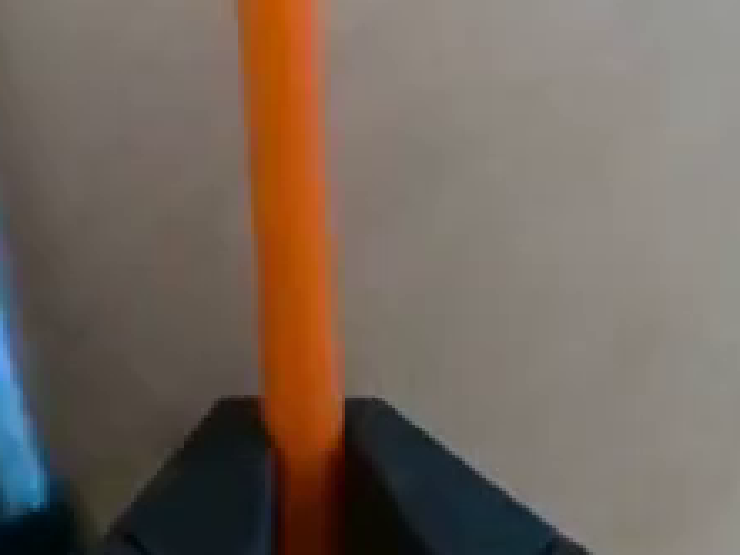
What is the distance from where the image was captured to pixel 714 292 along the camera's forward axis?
0.118 meters

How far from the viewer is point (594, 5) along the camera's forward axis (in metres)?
0.110

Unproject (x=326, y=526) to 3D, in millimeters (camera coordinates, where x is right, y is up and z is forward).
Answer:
(-4, -22, 95)

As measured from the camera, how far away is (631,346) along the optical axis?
4.58 inches

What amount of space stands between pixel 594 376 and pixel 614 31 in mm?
35

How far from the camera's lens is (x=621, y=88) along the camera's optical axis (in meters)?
0.112

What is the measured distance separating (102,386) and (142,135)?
2.5 cm

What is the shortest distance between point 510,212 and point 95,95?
4.2cm

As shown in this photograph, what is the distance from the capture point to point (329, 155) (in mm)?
106

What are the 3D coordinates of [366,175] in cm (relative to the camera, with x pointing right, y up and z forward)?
(-0.1, 1.0, 10.7)

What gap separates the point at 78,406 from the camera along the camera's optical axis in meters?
0.103

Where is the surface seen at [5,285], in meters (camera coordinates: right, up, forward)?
(-0.035, -0.001, 0.100)

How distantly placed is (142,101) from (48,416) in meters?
0.032

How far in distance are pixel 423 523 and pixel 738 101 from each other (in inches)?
2.39

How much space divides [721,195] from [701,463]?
28 millimetres

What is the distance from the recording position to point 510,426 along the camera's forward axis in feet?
0.375

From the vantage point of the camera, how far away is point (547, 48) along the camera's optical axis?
11.0cm

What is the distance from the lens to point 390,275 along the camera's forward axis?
109 mm

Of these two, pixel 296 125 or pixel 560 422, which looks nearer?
pixel 296 125
